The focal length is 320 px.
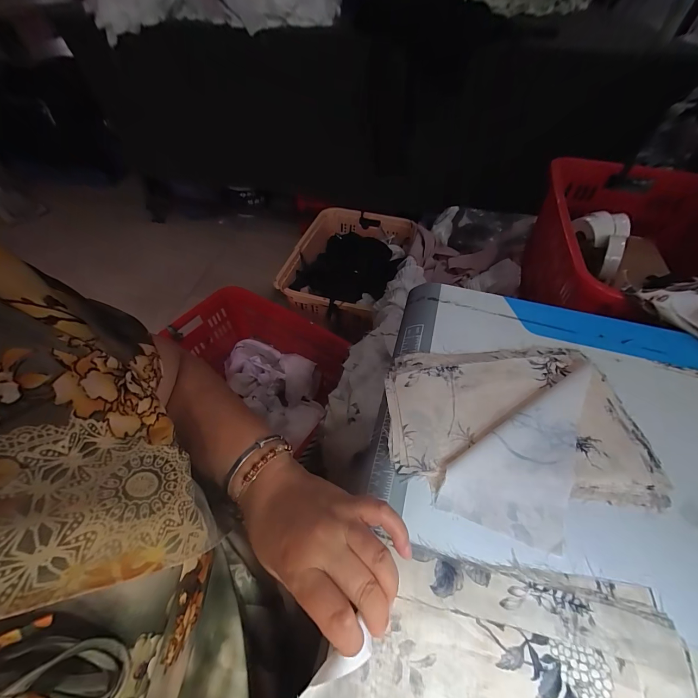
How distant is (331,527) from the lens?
22.3 cm

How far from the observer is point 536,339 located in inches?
16.02

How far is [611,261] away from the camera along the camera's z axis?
2.241 ft

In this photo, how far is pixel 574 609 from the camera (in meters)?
0.243

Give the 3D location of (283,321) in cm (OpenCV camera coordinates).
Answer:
(-21.9, -9.5, 107.3)

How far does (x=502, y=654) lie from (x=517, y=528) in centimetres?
8.8

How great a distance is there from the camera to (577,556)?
26.7 cm

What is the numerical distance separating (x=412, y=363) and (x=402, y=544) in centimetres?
19.4

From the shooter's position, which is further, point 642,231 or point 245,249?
point 245,249

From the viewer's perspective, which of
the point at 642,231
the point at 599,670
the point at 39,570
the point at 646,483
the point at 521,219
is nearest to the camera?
the point at 39,570

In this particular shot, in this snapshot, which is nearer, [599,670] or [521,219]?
[599,670]

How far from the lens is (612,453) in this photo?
30.8 centimetres

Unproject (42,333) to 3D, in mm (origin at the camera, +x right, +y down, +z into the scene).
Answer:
(-173, -9, 182)

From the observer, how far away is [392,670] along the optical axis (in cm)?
22.0

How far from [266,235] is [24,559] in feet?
6.124

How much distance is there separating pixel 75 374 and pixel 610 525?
1.392ft

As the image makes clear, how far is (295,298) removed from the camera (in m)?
1.112

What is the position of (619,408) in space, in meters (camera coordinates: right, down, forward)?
(0.287, 0.062, 0.342)

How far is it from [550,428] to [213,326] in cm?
105.7

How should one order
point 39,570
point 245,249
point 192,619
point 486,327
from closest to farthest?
point 39,570
point 192,619
point 486,327
point 245,249

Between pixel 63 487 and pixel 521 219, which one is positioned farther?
pixel 521 219

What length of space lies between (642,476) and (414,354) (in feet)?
0.780

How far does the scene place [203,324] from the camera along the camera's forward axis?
1.101 m
